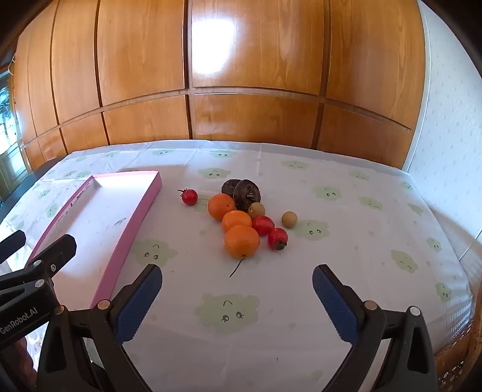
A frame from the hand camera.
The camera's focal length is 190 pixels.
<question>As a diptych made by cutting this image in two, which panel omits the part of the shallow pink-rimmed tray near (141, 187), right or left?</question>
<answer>right</answer>
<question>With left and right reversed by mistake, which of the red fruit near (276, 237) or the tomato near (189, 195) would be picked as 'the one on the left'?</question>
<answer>the red fruit</answer>
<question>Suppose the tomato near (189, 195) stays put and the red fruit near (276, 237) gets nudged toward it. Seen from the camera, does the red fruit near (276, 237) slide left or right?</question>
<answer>left</answer>
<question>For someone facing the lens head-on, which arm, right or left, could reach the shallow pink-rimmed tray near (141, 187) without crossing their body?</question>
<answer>right</answer>
